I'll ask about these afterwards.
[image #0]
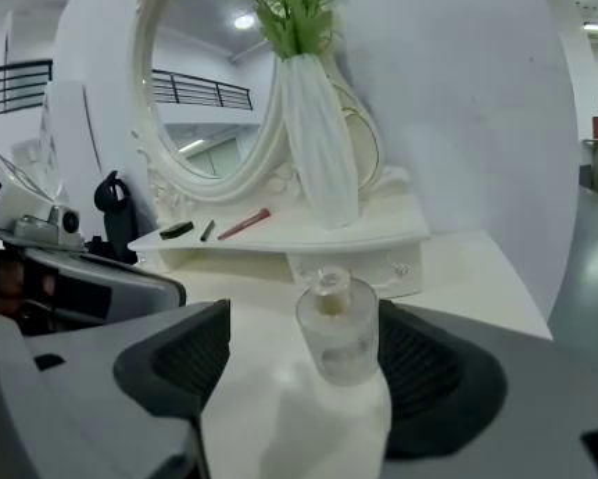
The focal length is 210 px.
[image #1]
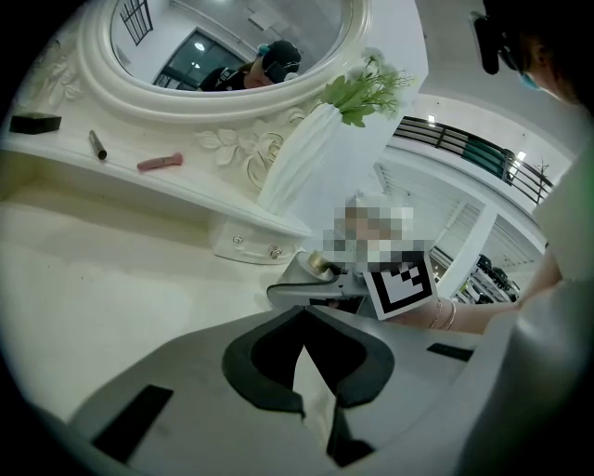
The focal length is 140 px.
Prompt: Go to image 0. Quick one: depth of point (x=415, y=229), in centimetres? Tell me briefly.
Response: It's roughly 20.1 cm from the lens.

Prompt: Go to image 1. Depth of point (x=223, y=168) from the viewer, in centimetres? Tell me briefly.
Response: About 22.5 cm from the camera.

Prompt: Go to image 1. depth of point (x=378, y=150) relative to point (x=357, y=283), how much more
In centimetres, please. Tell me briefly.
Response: About 35.3 cm further away.

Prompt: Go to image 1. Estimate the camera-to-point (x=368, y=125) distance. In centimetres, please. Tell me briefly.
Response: I'd say 39.0 cm.

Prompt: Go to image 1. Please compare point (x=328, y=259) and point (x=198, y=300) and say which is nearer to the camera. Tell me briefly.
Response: Point (x=198, y=300) is closer to the camera.

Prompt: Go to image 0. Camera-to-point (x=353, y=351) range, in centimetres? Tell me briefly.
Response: 15.3 cm from the camera.

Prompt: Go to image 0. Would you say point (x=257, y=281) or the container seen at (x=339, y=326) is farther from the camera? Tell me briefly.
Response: I think point (x=257, y=281).

